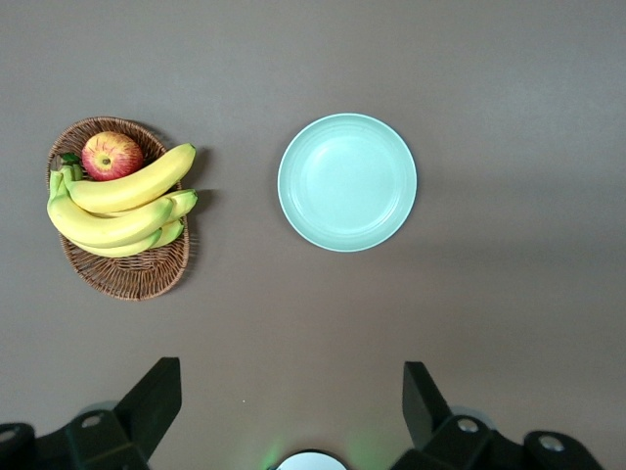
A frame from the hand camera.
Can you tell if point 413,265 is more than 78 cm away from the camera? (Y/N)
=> N
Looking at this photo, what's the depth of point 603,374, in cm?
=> Maybe 62.6 cm.
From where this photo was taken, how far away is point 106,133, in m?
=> Approximately 0.504 m.
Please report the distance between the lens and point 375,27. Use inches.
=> The camera is 20.1 in from point 375,27.
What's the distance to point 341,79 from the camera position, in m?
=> That's 0.531 m.
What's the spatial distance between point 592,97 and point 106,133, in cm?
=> roughly 66.6 cm
